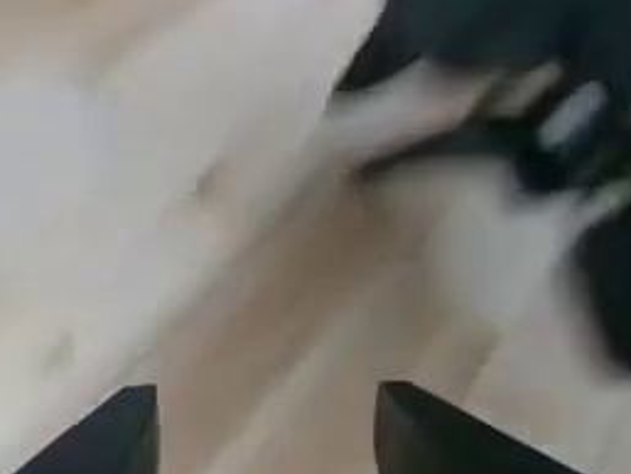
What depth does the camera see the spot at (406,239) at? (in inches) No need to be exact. 11
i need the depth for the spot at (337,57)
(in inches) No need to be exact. 12
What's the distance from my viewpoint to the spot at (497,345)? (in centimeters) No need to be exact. 27
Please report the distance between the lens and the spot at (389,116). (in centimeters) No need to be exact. 31
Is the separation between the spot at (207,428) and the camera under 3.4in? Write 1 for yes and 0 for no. 0
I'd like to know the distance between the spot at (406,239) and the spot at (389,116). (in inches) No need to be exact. 2
